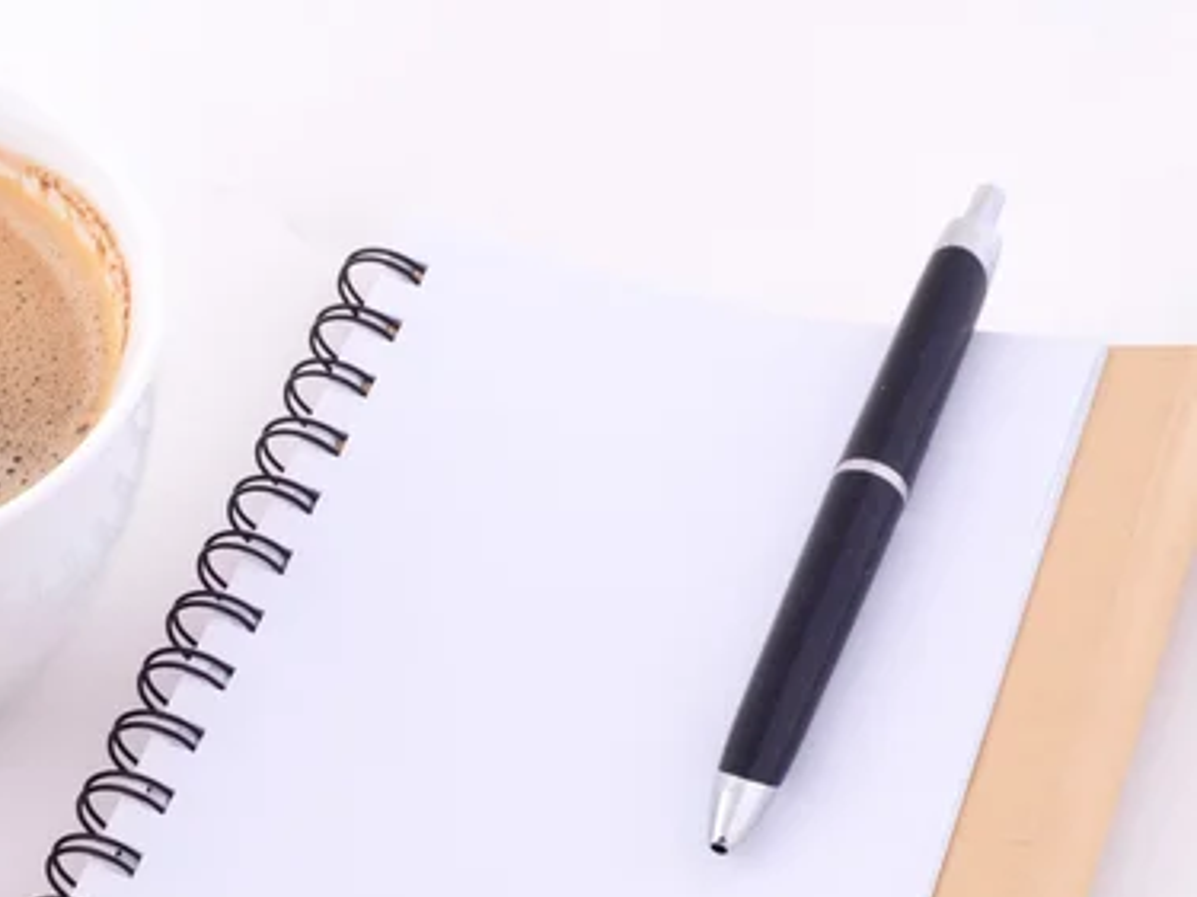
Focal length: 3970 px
3D dist the black ballpoint pen at (853, 518) to the metal spiral binding at (186, 633) (centimetres) = 11.7
required jaw opening for the black ballpoint pen at (853, 518) (centimetres) = 1.2
